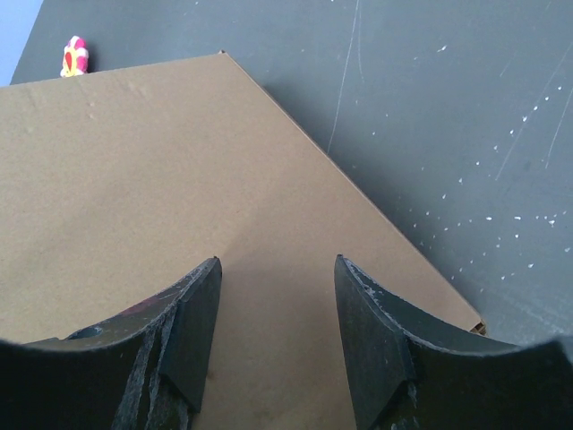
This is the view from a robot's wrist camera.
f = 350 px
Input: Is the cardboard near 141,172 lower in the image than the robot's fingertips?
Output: No
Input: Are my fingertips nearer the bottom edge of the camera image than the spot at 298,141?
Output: Yes
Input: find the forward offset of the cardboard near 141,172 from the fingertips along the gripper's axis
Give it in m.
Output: 0.057 metres
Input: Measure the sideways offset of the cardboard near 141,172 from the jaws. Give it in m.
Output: Left 0.073 metres
